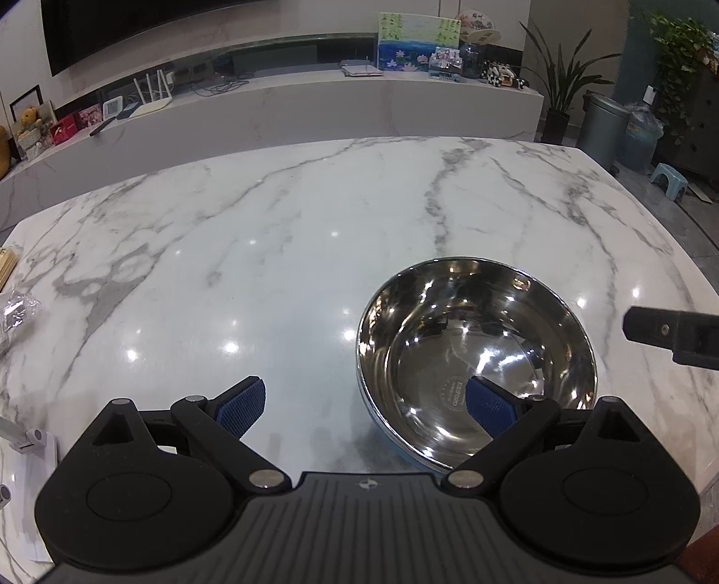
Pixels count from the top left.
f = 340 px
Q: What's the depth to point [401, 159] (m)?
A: 0.438 metres
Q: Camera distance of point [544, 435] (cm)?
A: 7.1 centimetres
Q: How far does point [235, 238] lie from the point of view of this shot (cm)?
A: 32.4 centimetres
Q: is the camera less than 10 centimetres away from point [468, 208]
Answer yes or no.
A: no
